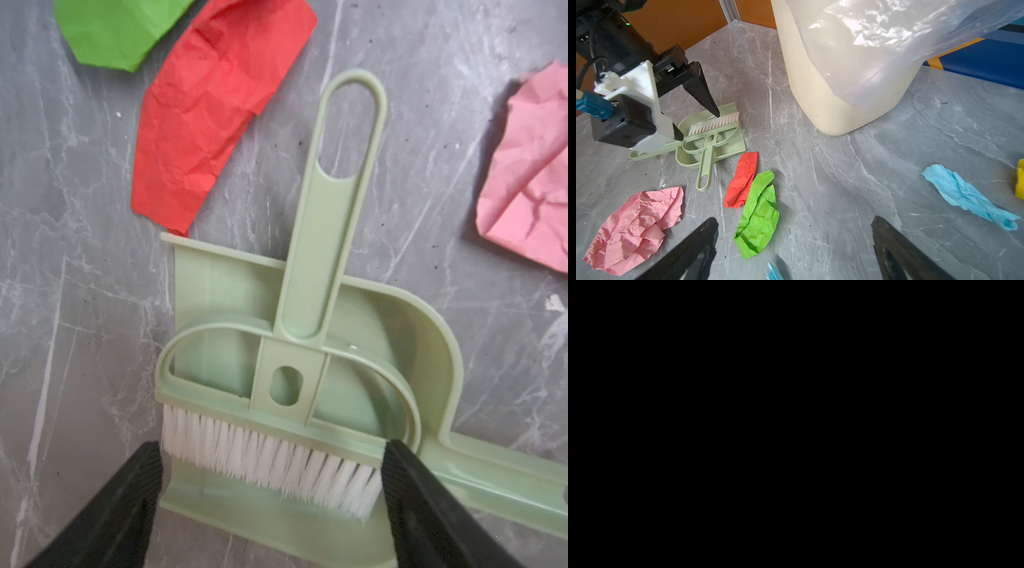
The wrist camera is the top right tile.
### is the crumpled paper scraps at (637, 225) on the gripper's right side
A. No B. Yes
A.

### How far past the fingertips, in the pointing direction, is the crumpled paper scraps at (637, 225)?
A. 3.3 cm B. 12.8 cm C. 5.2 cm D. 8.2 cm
D.

